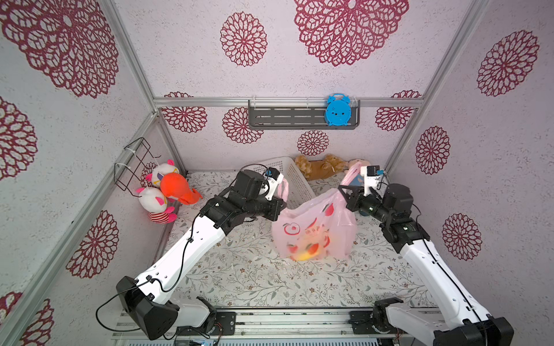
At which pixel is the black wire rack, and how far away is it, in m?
(126, 174), 0.769 m
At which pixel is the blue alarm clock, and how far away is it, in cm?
(338, 113), 91.6 cm
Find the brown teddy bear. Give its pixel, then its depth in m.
(331, 164), 1.136 m
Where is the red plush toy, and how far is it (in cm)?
(177, 186), 88.8 cm
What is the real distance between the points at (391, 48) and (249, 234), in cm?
94.2
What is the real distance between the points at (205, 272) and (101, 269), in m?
0.339
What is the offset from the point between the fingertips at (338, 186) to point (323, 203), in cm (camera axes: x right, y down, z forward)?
-5.1, 6.0, 0.8
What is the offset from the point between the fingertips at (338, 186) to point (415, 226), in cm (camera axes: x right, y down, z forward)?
14.1, 10.7, -18.9
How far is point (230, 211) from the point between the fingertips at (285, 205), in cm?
26.4
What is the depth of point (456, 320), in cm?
40.5
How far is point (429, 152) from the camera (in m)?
0.956
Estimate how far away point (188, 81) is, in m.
0.895
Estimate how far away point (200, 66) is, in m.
0.847
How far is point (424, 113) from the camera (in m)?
0.970
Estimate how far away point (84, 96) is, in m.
0.624
